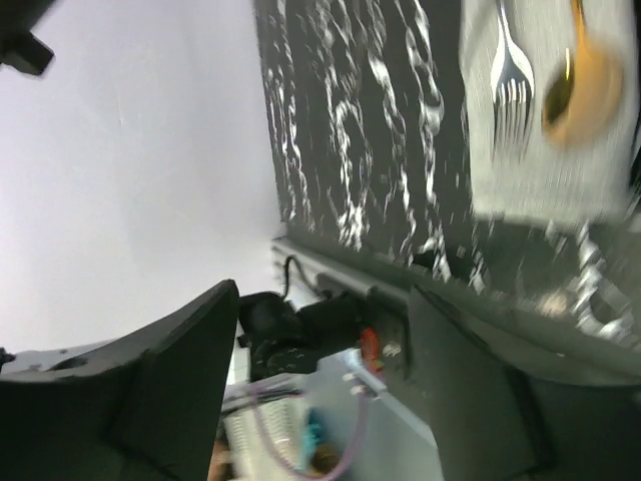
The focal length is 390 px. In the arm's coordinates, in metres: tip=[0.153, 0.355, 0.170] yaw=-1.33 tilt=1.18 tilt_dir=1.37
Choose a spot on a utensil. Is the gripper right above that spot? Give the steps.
Utensil: at (511, 74)
Spot straight below the gripper: (593, 223)
Gap right in the picture ~ -0.050 m
Gap up in the picture ~ 0.071 m
Picture right, in the arm's axes = (cos(yaw), sin(yaw)) = (cos(-1.33), sin(-1.33)) = (0.238, -0.971)
Picture up, in the arm's axes = (-sin(yaw), cos(yaw)) = (0.971, 0.238)
Move = gap right * picture right + gap up * picture up = -0.050 * (0.238, -0.971) + 0.071 * (0.971, 0.238) = (0.057, 0.065) m
Goal = tip + move = (0.153, 0.355) + (0.057, 0.065) = (0.210, 0.420) m
Distance to move = sqrt(0.057**2 + 0.065**2) = 0.086 m
Lined up (within 0.02 m)? 0.086 >= 0.02, so no
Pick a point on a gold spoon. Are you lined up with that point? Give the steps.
Gold spoon: at (584, 95)
Spot straight below the gripper: (593, 223)
Gap right in the picture ~ -0.008 m
Gap up in the picture ~ 0.065 m
Picture right, in the arm's axes = (cos(yaw), sin(yaw)) = (cos(-1.33), sin(-1.33)) = (0.238, -0.971)
Picture up, in the arm's axes = (-sin(yaw), cos(yaw)) = (0.971, 0.238)
Move = gap right * picture right + gap up * picture up = -0.008 * (0.238, -0.971) + 0.065 * (0.971, 0.238) = (0.061, 0.023) m
Goal = tip + move = (0.153, 0.355) + (0.061, 0.023) = (0.214, 0.378) m
Distance to move = sqrt(0.061**2 + 0.023**2) = 0.065 m
Lined up (within 0.02 m)? 0.065 >= 0.02, so no
